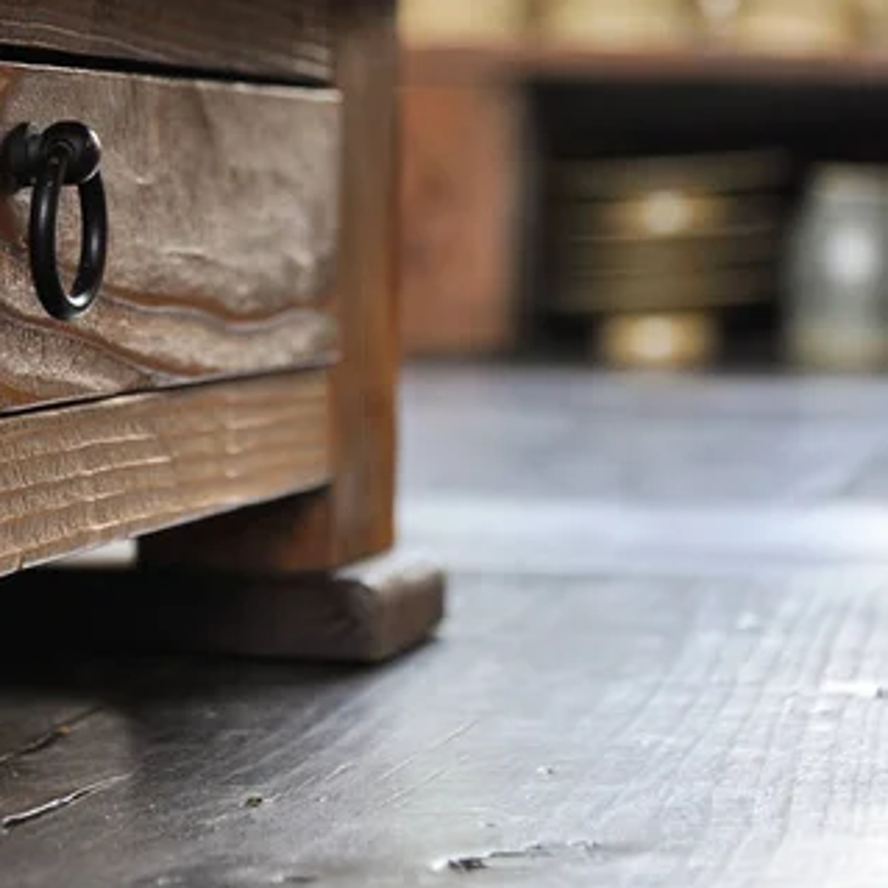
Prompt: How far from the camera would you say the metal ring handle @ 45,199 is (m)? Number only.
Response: 1.03

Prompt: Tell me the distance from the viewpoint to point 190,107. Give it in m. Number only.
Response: 1.17

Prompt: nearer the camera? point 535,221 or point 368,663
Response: point 368,663

